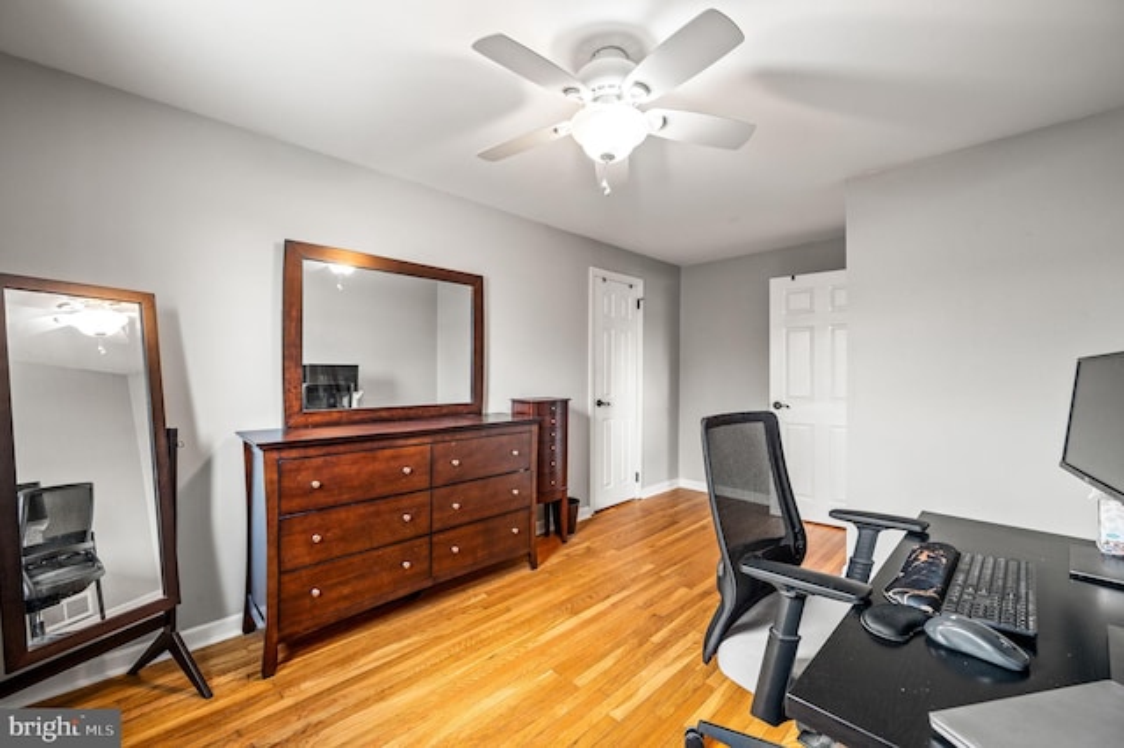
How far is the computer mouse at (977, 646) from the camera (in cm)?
80.5
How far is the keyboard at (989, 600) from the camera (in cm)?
105.0
